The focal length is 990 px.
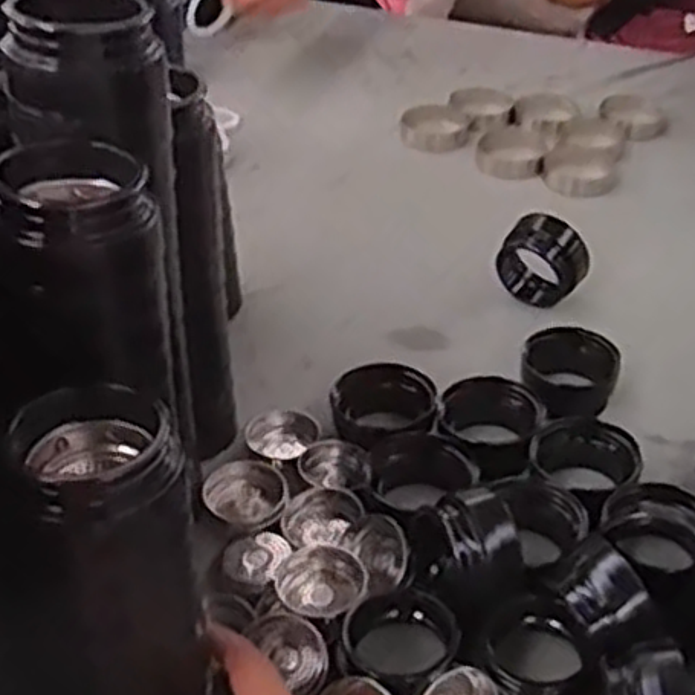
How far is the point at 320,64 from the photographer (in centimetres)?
111.6

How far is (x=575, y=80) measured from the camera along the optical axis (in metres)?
1.087

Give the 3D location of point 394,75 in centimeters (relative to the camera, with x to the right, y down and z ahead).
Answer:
(5.2, -29.0, 109.2)

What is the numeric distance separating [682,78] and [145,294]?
84.1 centimetres

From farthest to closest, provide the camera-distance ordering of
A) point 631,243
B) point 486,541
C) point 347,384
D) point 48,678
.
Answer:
1. point 631,243
2. point 347,384
3. point 486,541
4. point 48,678

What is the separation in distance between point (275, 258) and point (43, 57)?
0.392 metres

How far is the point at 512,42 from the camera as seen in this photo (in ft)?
3.790

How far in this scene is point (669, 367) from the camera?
0.676m

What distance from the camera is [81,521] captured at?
35.4 cm

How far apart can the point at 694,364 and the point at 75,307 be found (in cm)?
44.5

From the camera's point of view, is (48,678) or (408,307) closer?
(48,678)

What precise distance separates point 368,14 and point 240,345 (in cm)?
65.4

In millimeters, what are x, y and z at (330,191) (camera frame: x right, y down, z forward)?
(-14, -136, 894)

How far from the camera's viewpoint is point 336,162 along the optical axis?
3.072 ft

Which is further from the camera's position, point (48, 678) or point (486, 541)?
point (486, 541)

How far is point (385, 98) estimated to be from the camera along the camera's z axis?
1.047 metres

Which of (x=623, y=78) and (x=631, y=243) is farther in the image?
(x=623, y=78)

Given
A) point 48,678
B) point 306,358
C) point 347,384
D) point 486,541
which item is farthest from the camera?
point 306,358

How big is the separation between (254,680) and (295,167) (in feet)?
1.958

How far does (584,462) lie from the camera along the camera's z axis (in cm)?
58.4

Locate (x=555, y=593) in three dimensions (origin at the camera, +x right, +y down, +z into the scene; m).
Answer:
(0.101, 0.120, 0.471)

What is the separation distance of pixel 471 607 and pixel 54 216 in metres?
0.263

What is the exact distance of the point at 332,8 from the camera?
1223 millimetres
